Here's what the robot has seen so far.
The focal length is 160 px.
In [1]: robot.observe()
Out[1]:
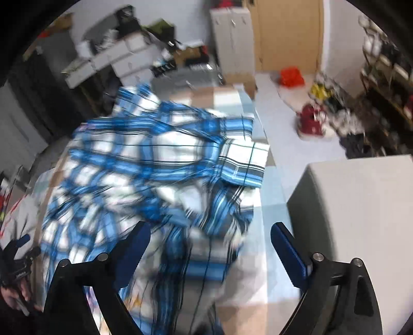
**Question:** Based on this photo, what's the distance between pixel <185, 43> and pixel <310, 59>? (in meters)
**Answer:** 1.342

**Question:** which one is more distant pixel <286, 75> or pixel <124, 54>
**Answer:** pixel <286, 75>

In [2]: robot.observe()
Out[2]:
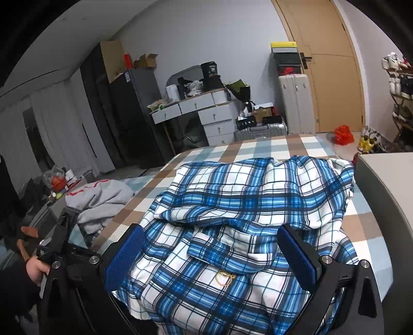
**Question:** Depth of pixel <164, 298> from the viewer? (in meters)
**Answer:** 0.167

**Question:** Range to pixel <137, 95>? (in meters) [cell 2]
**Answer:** 1.531

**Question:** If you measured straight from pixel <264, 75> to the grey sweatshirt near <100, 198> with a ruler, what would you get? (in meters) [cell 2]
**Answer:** 1.862

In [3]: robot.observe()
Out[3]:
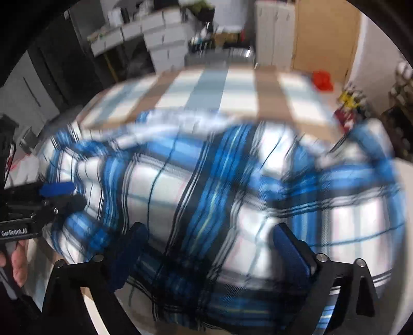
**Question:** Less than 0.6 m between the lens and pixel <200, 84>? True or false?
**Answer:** True

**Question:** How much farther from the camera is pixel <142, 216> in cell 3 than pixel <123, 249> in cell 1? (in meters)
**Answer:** 0.060

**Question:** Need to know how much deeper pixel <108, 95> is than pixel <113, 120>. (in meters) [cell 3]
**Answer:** 0.088

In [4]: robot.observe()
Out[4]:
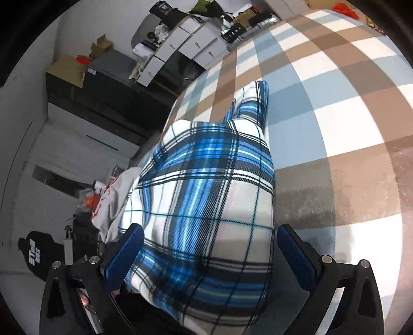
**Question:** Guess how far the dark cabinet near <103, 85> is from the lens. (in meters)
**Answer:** 1.275

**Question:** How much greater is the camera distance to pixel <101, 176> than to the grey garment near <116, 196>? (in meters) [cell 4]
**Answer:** 1.858

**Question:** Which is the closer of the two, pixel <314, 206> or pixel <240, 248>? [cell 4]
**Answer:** pixel <240, 248>

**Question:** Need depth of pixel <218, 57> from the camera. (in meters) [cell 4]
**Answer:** 1.061

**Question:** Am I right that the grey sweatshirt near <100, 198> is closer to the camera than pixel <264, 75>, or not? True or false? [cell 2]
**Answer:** True

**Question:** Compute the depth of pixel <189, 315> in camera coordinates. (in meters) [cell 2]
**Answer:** 0.143

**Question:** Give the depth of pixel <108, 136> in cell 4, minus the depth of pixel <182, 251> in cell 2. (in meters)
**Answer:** 1.986

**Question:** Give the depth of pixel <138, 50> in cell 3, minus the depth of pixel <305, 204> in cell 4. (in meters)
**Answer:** 0.923

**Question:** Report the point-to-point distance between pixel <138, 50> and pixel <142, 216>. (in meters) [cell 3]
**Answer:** 1.690

